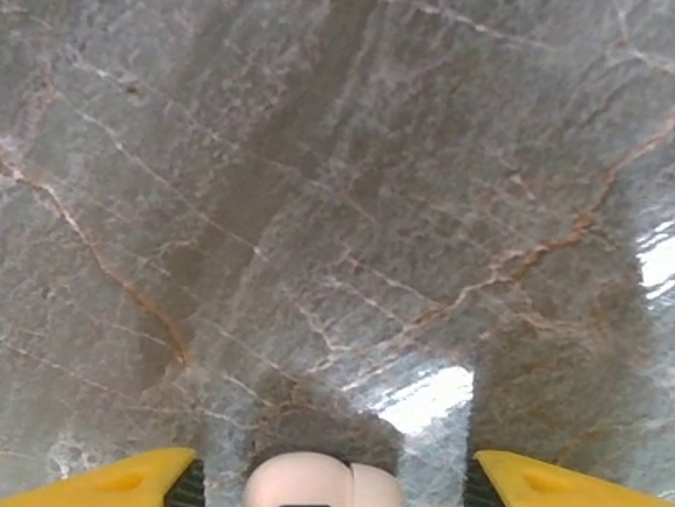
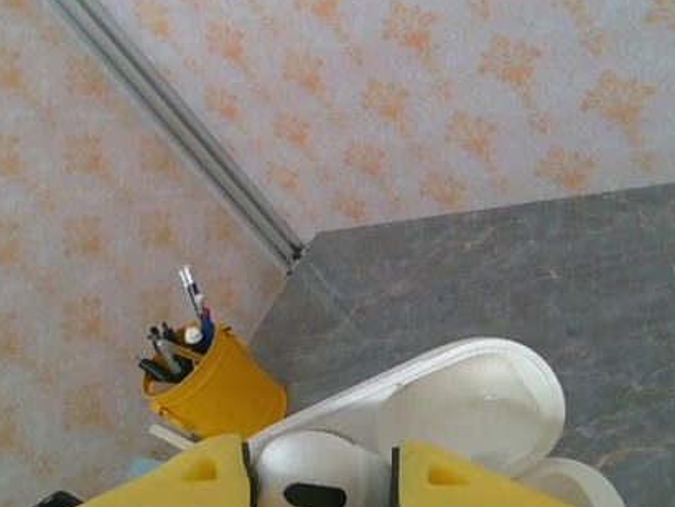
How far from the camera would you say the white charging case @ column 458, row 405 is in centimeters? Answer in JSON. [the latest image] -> {"answer_cm": 10}
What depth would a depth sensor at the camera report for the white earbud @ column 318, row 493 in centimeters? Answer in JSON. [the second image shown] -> {"answer_cm": 8}
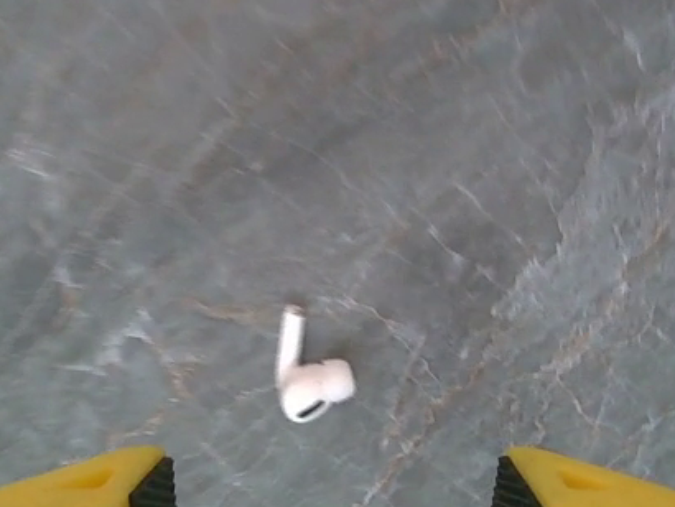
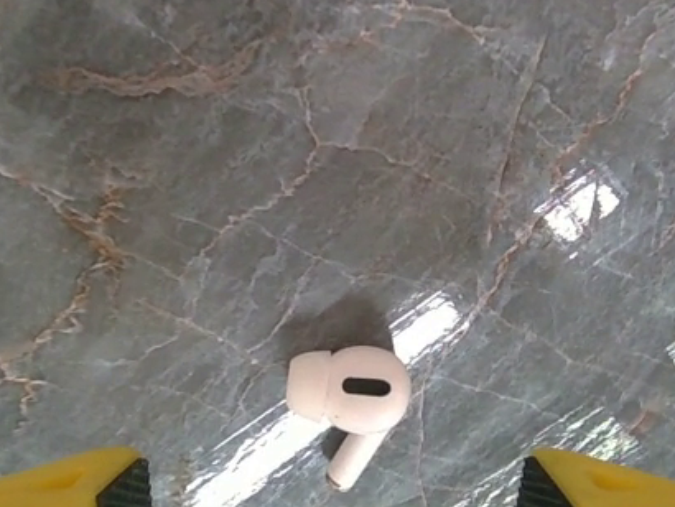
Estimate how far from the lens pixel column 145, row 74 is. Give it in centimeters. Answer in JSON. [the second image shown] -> {"answer_cm": 78}
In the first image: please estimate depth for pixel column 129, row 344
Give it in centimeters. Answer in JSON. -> {"answer_cm": 9}
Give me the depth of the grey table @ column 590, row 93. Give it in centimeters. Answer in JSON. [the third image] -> {"answer_cm": 18}
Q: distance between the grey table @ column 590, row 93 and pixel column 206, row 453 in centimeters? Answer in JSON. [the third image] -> {"answer_cm": 16}
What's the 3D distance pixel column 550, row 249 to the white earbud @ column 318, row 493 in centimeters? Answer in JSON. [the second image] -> {"answer_cm": 56}
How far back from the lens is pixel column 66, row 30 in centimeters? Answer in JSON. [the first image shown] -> {"answer_cm": 7}
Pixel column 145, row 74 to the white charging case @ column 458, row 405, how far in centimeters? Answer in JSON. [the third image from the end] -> {"answer_cm": 76}
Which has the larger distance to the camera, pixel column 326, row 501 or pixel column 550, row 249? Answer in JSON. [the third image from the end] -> {"answer": "pixel column 550, row 249"}
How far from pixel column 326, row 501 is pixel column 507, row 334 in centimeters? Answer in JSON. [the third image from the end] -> {"answer_cm": 50}
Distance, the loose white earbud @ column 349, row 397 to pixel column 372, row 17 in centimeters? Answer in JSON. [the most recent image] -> {"answer_cm": 6}
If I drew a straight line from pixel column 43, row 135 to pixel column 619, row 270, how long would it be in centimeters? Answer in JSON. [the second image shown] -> {"answer_cm": 60}
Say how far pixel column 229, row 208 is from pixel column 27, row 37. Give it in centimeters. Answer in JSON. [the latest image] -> {"answer_cm": 4}
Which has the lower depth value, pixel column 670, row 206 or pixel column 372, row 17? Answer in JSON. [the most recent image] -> {"answer": "pixel column 372, row 17"}
